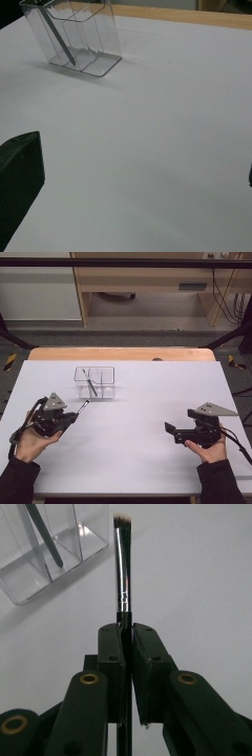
Checking the spot at pixel (160, 576) against the little makeup brush at (122, 562), the one with less depth is the little makeup brush at (122, 562).
Taking depth into account, the spot at pixel (10, 548) and the little makeup brush at (122, 562) are 125 millimeters apart.
Seen from the camera, the spot at pixel (140, 687) lies at a depth of 82 millimeters.
From the camera's viewpoint, the farther of the spot at pixel (97, 697) and the spot at pixel (4, 709) is the spot at pixel (4, 709).
From the look of it, the spot at pixel (117, 539) is 93 millimeters from the camera.
Between the spot at pixel (97, 697) and the spot at pixel (168, 719), the distance is 27 millimeters.
